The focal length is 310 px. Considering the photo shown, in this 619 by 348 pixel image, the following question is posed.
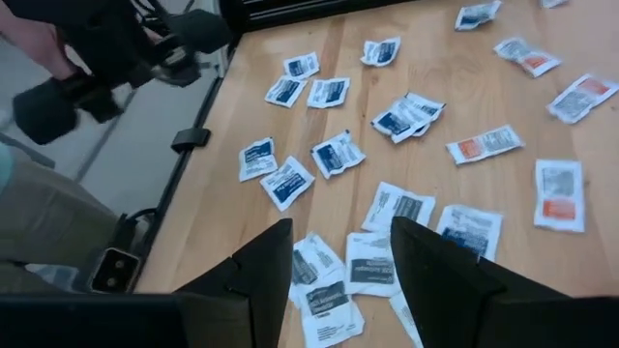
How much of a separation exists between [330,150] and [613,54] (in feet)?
0.961

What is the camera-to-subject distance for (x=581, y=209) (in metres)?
0.243

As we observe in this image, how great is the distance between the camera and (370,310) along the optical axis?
253 millimetres

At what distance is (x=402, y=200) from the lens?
29.2cm

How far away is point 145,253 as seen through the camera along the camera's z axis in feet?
1.161

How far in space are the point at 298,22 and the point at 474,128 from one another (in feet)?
1.115

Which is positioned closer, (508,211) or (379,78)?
(508,211)

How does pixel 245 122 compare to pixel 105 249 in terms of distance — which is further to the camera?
pixel 245 122

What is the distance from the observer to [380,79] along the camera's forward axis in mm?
385

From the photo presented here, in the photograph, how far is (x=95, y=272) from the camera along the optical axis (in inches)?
11.75

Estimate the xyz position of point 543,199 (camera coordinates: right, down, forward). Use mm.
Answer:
(193, 20, 255)

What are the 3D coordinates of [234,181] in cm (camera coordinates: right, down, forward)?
(-8.8, 0.7, 37.1)

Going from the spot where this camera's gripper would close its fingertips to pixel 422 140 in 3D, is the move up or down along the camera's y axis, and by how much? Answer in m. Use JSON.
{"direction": "up", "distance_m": 0.054}

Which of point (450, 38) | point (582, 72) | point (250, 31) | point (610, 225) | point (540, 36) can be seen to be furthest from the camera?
point (250, 31)

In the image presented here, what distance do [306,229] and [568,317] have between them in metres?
0.273

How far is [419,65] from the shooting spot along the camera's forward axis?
37.8 centimetres

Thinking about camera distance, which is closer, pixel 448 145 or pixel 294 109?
pixel 448 145

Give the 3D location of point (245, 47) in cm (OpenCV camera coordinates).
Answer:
(-10.6, -21.3, 52.2)

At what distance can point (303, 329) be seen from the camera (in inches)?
10.20

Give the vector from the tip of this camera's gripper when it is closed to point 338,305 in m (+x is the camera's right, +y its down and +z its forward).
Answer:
(0.014, 0.090, 0.150)

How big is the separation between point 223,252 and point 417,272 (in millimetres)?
272

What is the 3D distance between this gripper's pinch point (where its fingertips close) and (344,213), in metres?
0.199

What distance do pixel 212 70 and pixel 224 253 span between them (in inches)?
12.41

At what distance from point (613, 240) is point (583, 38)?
0.225 metres

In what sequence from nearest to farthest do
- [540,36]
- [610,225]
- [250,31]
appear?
[610,225] < [540,36] < [250,31]

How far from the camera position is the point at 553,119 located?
289 mm

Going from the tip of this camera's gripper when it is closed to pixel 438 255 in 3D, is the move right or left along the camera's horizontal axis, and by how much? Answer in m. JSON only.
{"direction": "right", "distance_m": 0.020}
